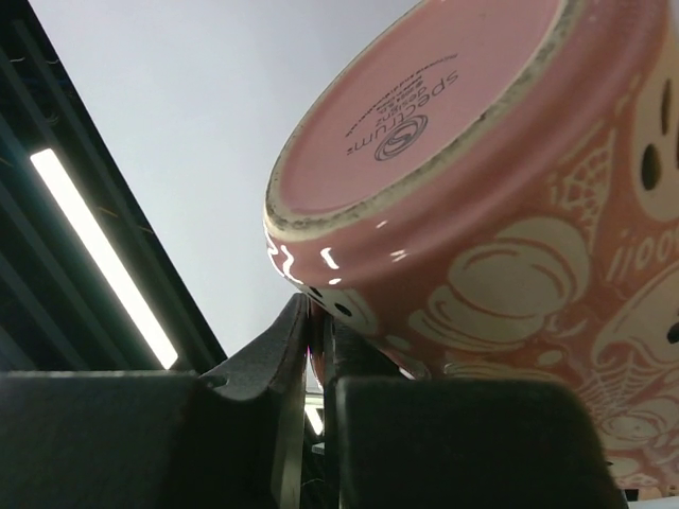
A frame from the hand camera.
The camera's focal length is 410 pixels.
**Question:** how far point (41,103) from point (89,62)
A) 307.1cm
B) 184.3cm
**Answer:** B

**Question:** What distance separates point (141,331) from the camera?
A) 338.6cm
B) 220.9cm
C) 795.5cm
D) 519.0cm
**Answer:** B

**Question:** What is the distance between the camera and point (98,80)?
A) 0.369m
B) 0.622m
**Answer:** B

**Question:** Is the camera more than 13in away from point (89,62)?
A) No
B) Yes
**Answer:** B

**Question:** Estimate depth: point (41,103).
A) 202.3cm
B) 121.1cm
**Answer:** A

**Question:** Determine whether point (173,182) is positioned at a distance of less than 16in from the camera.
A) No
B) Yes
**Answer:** A

